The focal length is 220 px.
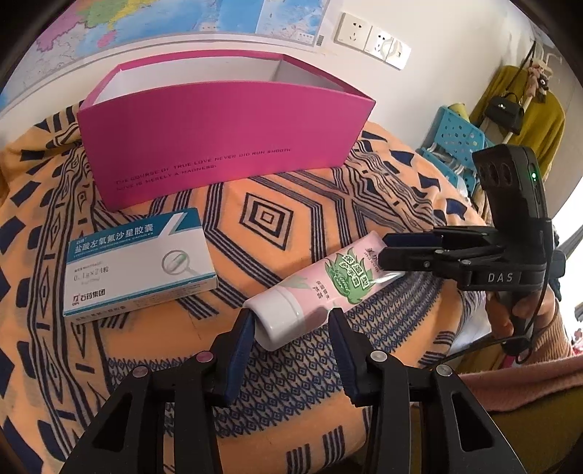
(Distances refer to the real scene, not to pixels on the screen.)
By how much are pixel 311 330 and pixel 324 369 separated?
0.027 metres

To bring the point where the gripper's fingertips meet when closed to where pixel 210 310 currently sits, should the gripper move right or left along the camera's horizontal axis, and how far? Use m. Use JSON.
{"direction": "left", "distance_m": 0.053}

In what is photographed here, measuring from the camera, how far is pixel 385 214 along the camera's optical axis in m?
0.243

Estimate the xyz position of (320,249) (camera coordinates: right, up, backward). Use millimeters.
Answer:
(24, 6, -189)

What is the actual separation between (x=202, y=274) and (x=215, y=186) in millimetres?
111

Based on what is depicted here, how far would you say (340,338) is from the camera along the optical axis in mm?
92

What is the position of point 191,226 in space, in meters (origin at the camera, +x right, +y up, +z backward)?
(-0.072, 0.022, -0.148)

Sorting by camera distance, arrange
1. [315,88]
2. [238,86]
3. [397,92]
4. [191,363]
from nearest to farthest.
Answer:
[191,363] < [238,86] < [315,88] < [397,92]

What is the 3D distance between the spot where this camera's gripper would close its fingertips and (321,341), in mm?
30

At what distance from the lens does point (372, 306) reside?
0.163m

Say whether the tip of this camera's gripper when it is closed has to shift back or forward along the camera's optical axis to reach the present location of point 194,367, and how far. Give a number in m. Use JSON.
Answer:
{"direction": "back", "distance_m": 0.064}

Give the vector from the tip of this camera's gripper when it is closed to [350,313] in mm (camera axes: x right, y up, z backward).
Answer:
(43, -7, -28)

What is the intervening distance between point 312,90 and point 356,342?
0.657ft

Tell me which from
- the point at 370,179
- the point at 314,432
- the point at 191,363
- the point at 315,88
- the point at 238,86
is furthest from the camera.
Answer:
the point at 370,179

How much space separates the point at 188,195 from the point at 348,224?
158 mm

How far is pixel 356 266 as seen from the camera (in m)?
0.157

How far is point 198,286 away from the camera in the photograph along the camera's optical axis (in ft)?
0.440

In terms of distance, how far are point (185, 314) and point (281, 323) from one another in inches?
2.60

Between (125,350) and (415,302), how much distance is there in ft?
0.758

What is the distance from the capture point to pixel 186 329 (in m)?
0.125

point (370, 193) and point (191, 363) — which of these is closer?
point (191, 363)

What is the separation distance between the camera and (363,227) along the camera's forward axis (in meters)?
0.220

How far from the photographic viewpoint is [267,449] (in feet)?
0.305

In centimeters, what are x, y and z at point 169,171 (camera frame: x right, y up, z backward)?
(-10.7, 7.5, -16.4)

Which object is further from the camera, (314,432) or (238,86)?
(238,86)

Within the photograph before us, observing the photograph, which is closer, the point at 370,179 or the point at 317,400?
the point at 317,400

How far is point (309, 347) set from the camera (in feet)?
0.449
